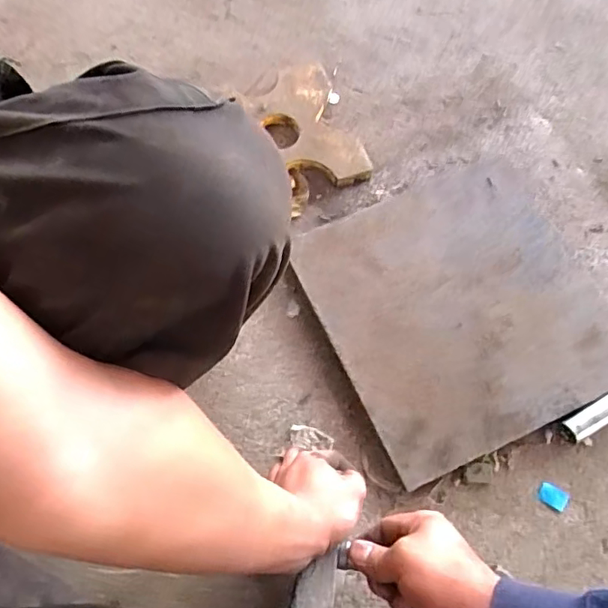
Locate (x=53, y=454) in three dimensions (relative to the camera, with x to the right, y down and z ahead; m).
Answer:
(-0.091, 0.054, 0.198)

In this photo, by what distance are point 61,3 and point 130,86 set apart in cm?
69.4

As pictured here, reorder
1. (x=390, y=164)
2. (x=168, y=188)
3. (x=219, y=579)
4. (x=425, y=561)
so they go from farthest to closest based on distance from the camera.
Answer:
(x=390, y=164) → (x=219, y=579) → (x=425, y=561) → (x=168, y=188)

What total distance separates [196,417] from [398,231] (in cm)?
42.8

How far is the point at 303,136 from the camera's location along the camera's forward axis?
67.1cm

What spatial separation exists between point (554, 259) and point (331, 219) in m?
0.260

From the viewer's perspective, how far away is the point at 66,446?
202 millimetres

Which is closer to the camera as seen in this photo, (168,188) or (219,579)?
(168,188)

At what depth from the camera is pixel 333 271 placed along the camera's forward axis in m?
0.621

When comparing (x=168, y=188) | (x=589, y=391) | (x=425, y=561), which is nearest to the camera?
(x=168, y=188)

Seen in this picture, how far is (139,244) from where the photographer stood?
198 millimetres

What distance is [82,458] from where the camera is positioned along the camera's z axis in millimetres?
208

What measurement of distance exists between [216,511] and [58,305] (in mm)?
135

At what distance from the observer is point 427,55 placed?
0.745 metres

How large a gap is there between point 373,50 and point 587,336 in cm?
45.7

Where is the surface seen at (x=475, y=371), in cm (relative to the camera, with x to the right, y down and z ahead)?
(18.3, 7.2, 59.7)

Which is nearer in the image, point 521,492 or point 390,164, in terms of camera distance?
point 521,492

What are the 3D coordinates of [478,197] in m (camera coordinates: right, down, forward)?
(0.207, -0.127, 0.664)

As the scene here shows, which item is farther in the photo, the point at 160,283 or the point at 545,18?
the point at 545,18

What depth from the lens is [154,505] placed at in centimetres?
24.5

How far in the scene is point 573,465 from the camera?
1.936 feet

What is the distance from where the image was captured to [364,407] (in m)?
0.584

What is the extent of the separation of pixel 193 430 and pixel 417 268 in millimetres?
421
